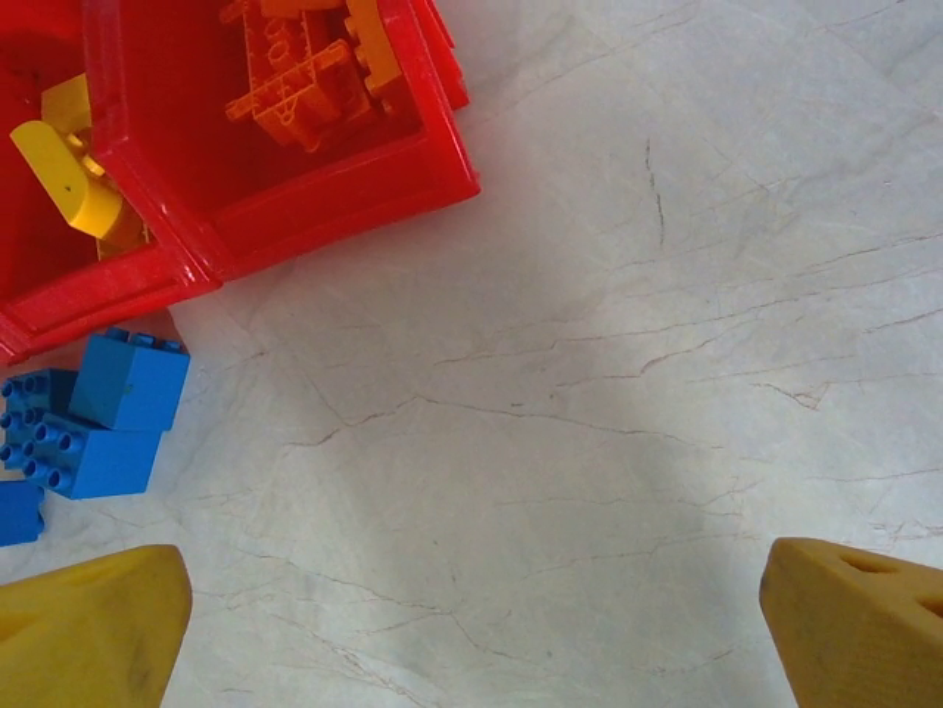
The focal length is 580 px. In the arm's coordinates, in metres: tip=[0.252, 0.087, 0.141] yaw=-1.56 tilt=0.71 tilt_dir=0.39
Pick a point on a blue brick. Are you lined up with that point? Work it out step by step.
Blue brick: pixel (128, 387)
Where the gripper would land if it went straight down: (581, 512)
Error right in the image: about -0.193 m
Error up in the image: about 0.053 m
Image right, in the arm's axes = (cos(yaw), sin(yaw)) = (cos(-1.56), sin(-1.56)) = (0.011, -1.000)
Image up, in the arm's axes = (-sin(yaw), cos(yaw)) = (1.000, 0.011)
Move = error right * image right + error up * image up = -0.193 * (0.011, -1.000) + 0.053 * (1.000, 0.011) = (0.051, 0.194) m
New position = tip + move = (0.252, 0.087) + (0.051, 0.194) = (0.303, 0.281) m
Distance to move = sqrt(0.051^2 + 0.194^2) = 0.201 m
Lined up (within 0.02 m)? 0.201 >= 0.02, so no
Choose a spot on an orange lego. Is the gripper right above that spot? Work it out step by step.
Orange lego: pixel (310, 99)
Where the gripper would land if it went straight down: (581, 512)
Error right in the image: about -0.094 m
Error up in the image: about 0.164 m
Image right, in the arm's axes = (cos(yaw), sin(yaw)) = (cos(-1.56), sin(-1.56)) = (0.011, -1.000)
Image up, in the arm's axes = (-sin(yaw), cos(yaw)) = (1.000, 0.011)
Move = error right * image right + error up * image up = -0.094 * (0.011, -1.000) + 0.164 * (1.000, 0.011) = (0.163, 0.096) m
New position = tip + move = (0.252, 0.087) + (0.163, 0.096) = (0.415, 0.183) m
Distance to move = sqrt(0.163^2 + 0.096^2) = 0.189 m
Lined up (within 0.02 m)? 0.189 >= 0.02, so no
